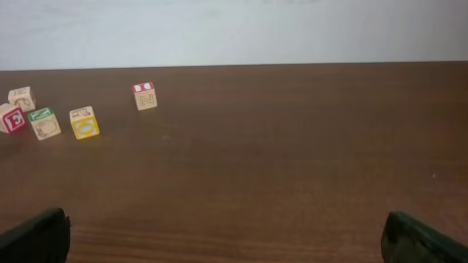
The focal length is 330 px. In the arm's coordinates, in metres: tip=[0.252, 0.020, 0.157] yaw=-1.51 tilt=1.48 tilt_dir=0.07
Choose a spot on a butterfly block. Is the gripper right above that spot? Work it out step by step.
Butterfly block: at (81, 115)
Spot straight below the gripper: below the picture
Gap right in the picture ≈ -0.201 m
Gap up in the picture ≈ 0.304 m
Picture right, in the arm's axes = (cos(yaw), sin(yaw)) = (cos(-1.51), sin(-1.51)) = (0.061, -0.998)
Picture up, in the arm's axes = (-sin(yaw), cos(yaw)) = (0.998, 0.061)
Move = gap right · picture right + gap up · picture up = -0.201 · (0.061, -0.998) + 0.304 · (0.998, 0.061) = (0.291, 0.219) m
Target = tip + move = (0.252, 0.020) + (0.291, 0.219) = (0.543, 0.239) m
Distance to move = √(0.291² + 0.219²) = 0.364 m
Lined up (within 0.02 m)? 0.364 ≥ 0.02, so no
